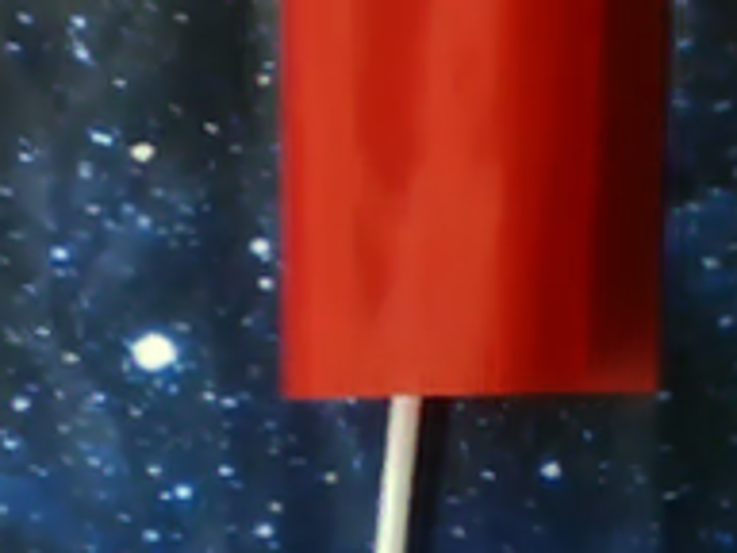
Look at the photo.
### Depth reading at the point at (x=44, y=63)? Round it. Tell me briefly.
Estimated at 36 centimetres.

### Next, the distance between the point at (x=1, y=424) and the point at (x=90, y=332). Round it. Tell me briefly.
Close to 3 centimetres.

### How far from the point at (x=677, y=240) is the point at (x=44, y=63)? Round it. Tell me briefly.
~14 centimetres

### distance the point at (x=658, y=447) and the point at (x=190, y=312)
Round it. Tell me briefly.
Just about 10 centimetres.

